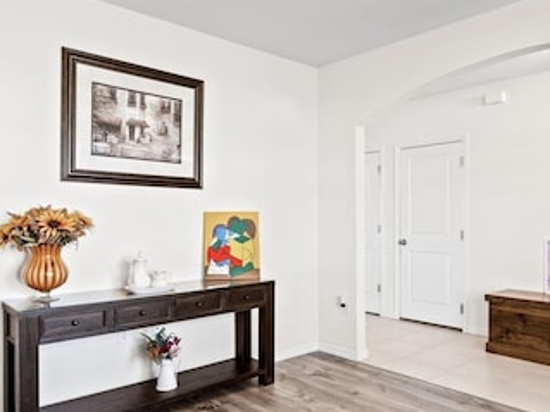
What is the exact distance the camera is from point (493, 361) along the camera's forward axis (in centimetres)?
391

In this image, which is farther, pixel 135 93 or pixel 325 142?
pixel 325 142

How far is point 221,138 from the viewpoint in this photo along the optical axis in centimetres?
386

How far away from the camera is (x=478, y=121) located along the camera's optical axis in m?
4.85

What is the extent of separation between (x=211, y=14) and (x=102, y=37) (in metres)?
0.75

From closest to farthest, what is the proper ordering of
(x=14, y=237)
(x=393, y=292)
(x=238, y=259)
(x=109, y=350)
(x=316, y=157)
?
(x=14, y=237) < (x=109, y=350) < (x=238, y=259) < (x=316, y=157) < (x=393, y=292)

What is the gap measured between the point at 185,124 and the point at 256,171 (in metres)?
0.76

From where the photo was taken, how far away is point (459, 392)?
3.23m

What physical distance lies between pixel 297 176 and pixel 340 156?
452 mm

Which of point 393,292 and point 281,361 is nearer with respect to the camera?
point 281,361

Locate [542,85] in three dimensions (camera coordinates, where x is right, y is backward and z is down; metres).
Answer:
(2.65, -4.35, -1.18)

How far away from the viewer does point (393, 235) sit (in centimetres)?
570

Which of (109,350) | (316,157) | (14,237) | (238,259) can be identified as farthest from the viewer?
(316,157)

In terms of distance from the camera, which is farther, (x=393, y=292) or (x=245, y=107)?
(x=393, y=292)

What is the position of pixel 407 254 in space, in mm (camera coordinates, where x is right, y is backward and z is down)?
(1657, -5527, 602)

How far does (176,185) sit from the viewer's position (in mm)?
3556

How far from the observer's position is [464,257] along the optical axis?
4930 mm

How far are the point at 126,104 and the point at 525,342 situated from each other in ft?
12.6

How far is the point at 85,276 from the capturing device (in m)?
3.13

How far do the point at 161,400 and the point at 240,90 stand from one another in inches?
97.7

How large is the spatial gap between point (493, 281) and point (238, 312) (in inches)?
108

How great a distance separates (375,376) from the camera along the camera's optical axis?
3634 millimetres

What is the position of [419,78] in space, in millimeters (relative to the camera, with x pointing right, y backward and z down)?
(1174, -3628, -1013)
